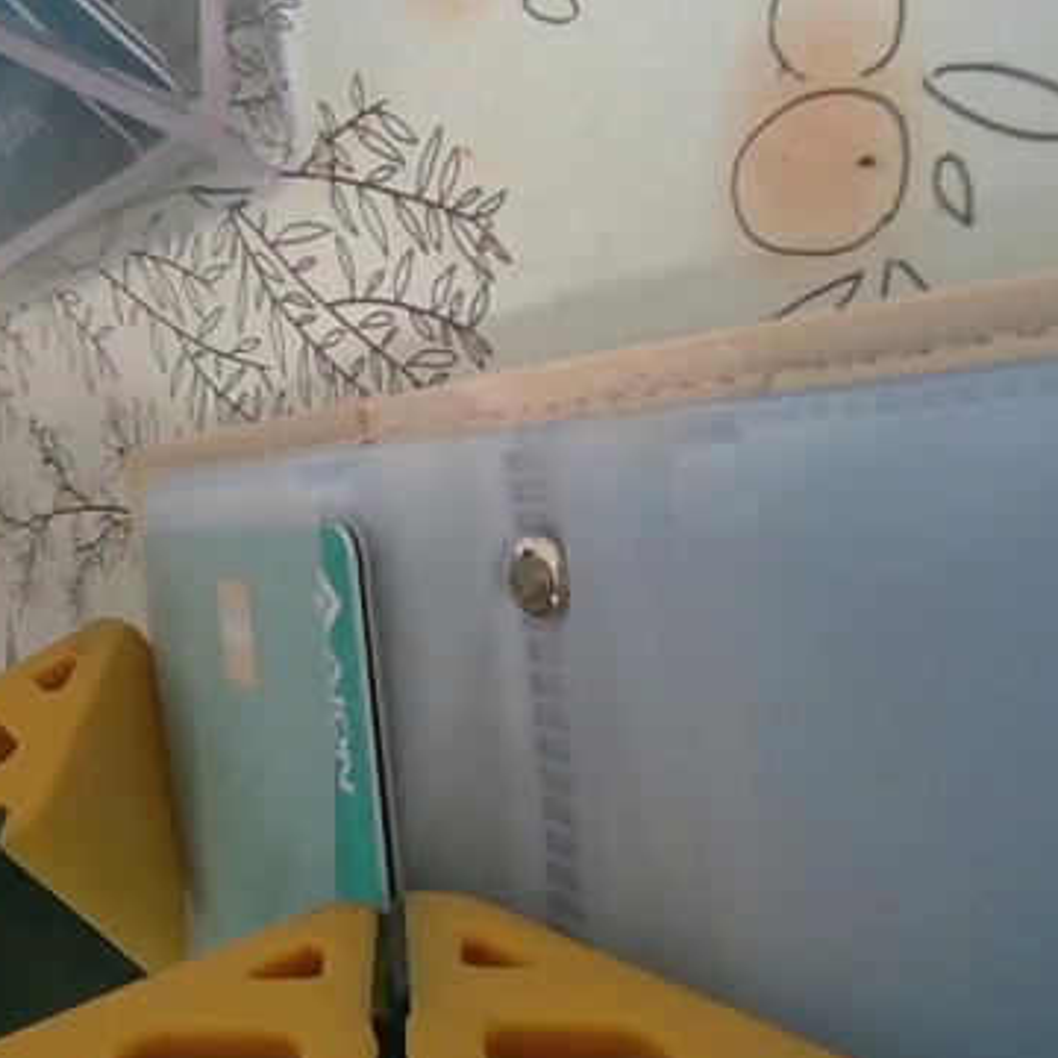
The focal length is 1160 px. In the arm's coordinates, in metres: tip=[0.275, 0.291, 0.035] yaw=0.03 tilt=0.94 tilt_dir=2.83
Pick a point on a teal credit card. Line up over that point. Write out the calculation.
Teal credit card: pixel (280, 718)
Spot straight below the gripper: (499, 912)
Gap right in the image ≈ -0.029 m
Gap up in the image ≈ 0.010 m
Image right, in the arm's axes = (cos(yaw), sin(yaw)) = (cos(0.03), sin(0.03)) = (1.000, 0.030)
Image up, in the arm's axes = (-sin(yaw), cos(yaw)) = (-0.030, 1.000)
Move = gap right × image right + gap up × image up = -0.029 × (1.000, 0.030) + 0.010 × (-0.030, 1.000) = (-0.029, 0.009) m
New position = tip + move = (0.275, 0.291) + (-0.029, 0.009) = (0.246, 0.300) m
Distance to move = √((-0.029)² + 0.009²) = 0.030 m
Already lined up (within 0.02 m)? 0.030 ≥ 0.02, so no
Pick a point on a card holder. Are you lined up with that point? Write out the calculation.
Card holder: pixel (853, 718)
Spot straight below the gripper: (499, 912)
Gap right in the image ≈ 0.031 m
Gap up in the image ≈ 0.026 m
Image right, in the arm's axes = (cos(yaw), sin(yaw)) = (cos(0.03), sin(0.03)) = (1.000, 0.030)
Image up, in the arm's axes = (-sin(yaw), cos(yaw)) = (-0.030, 1.000)
Move = gap right × image right + gap up × image up = 0.031 × (1.000, 0.030) + 0.026 × (-0.030, 1.000) = (0.030, 0.027) m
New position = tip + move = (0.275, 0.291) + (0.030, 0.027) = (0.305, 0.318) m
Distance to move = √(0.030² + 0.027²) = 0.040 m
Lined up (within 0.02 m)? 0.040 ≥ 0.02, so no
